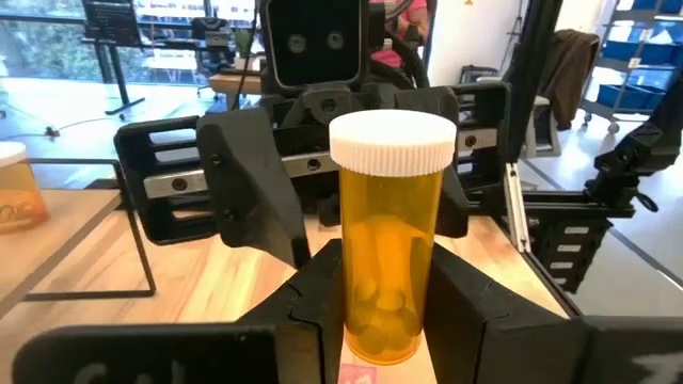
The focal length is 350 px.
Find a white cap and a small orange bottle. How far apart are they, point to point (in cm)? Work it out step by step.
White cap: at (392, 143), depth ≈ 6.9 cm
Small orange bottle: at (22, 206), depth ≈ 28.8 cm
Gap across the image ≈ 28.1 cm
Depth gap = 28.8 - 6.9 = 21.9 cm
Total distance = √(gap across the image² + depth gap²) = √(28.1² + 21.9²) = 35.6 cm
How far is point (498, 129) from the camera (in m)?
0.177
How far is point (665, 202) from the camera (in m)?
2.715
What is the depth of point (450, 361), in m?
0.075
